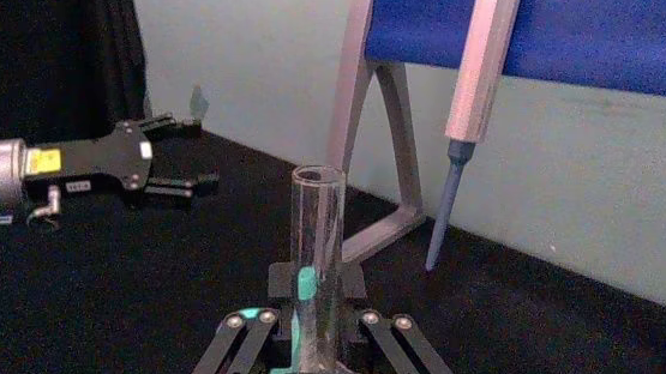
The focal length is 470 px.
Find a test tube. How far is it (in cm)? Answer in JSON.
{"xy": [316, 184], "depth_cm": 13.8}
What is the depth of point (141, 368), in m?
0.347
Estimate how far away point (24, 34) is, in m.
0.901
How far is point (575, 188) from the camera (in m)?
0.426
